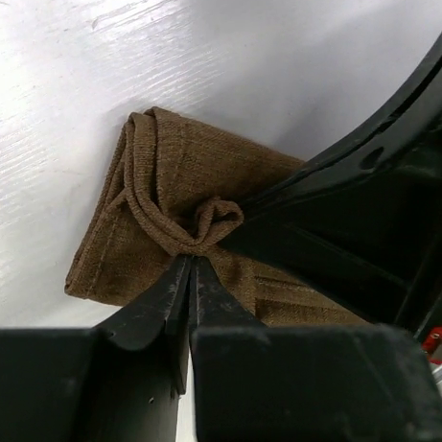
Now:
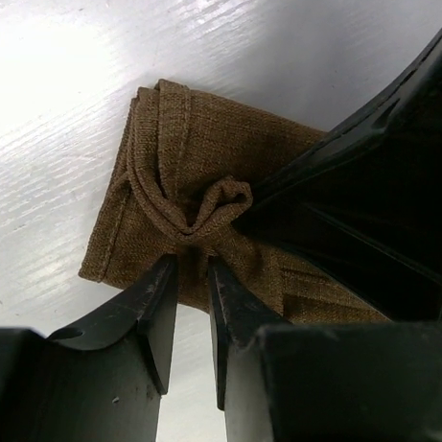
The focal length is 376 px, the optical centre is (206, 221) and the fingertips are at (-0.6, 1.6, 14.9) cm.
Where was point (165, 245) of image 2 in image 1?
[150, 261]
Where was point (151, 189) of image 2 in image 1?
[151, 208]
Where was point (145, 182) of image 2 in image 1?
[145, 202]
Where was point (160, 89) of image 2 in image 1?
[156, 117]
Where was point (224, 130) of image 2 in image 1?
[213, 156]
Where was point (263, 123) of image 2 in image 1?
[244, 149]
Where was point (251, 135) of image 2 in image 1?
[235, 160]
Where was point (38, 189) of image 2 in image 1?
[12, 204]
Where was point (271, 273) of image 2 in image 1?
[248, 282]
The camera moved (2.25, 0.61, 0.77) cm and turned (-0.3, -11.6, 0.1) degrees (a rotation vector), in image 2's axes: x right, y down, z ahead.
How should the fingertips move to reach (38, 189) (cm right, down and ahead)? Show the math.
In image 1: (12, 204)
Lens distortion: small
With the camera's turn undone = (12, 204) rotated by (0.3, 11.6, -0.1) degrees = (100, 204)
Shift in x = 100 - 38 = 62 px
Pixels from centre = 100 - 206 = -106 px
Depth = (focal length * move right - pixels from centre * move ahead) / shift = (376 * 2.25 - (-106) * 0.77) / 62 = (846 - (-81.62)) / 62 = 927.62 / 62 = 15.0 cm
Right of the camera = (x - centre x) * depth / focal length = (38 - 206) * 15.0 / 376 = -6.7 cm
Down from the camera = (y - centre y) * depth / focal length = (189 - 221) * 15.0 / 376 = -1.3 cm
From the fingertips = (right, down, depth) - fingertips = (-6.7, -1.3, 15.0) - (-0.6, 1.6, 14.9) = (-6.1, -2.9, 0.1) cm
If I closed now, would that point be between the fingertips? no
